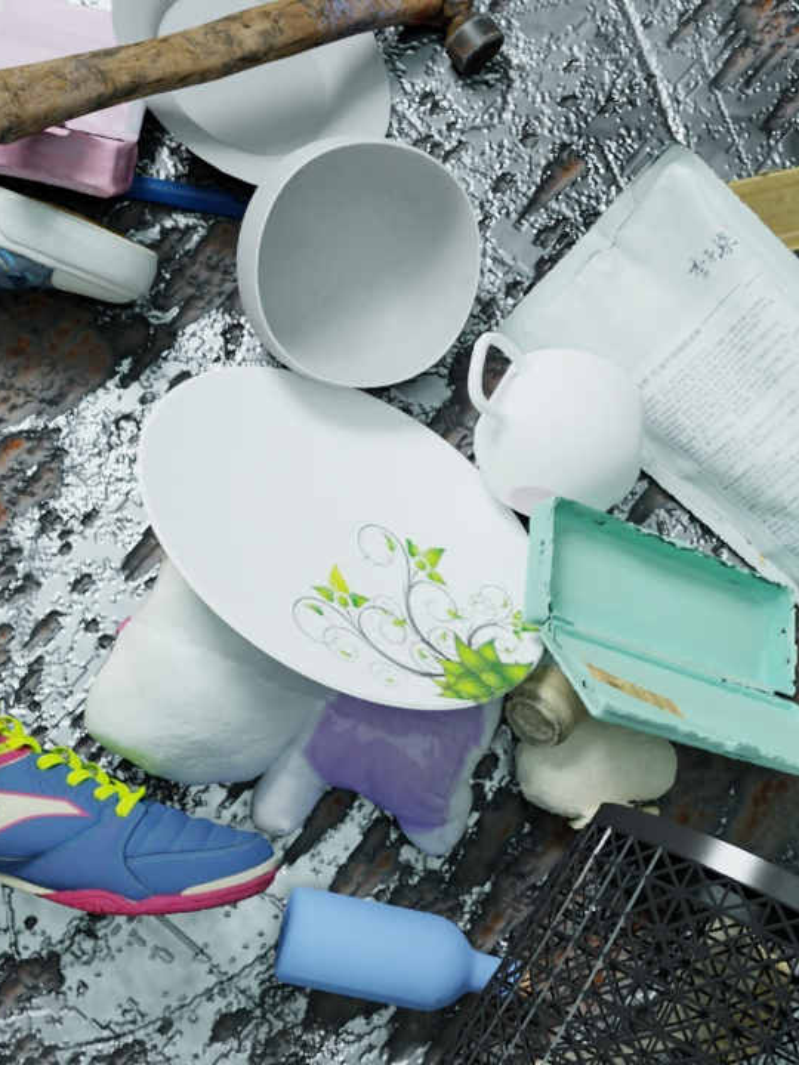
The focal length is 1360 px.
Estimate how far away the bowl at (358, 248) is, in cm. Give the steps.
Opposite edges: (358, 140), (358, 388)
Real size: about 13.5 cm
Size in the image = 388 - 140 = 248 px
Depth = focal length * real size / size in the image = 1360 * 13.5 / 248 = 74.0 cm
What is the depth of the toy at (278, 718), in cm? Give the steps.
Opposite edges: (108, 654), (472, 805)
Real size: about 20.2 cm
Size in the image = sqrt((472 - 108)^2 + (805 - 654)^2) = 394 px
Depth = focal length * real size / size in the image = 1360 * 20.2 / 394 = 69.7 cm
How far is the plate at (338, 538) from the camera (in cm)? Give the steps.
Opposite edges: (153, 405), (538, 661)
Real size: about 23.5 cm
Size in the image = sqrt((538 - 153)^2 + (661 - 405)^2) = 462 px
Depth = focal length * real size / size in the image = 1360 * 23.5 / 462 = 69.2 cm
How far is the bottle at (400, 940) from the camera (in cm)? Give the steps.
Opposite edges: (279, 932), (492, 976)
Real size: about 11.1 cm
Size in the image = sqrt((492 - 279)^2 + (976 - 932)^2) = 217 px
Depth = focal length * real size / size in the image = 1360 * 11.1 / 217 = 69.6 cm
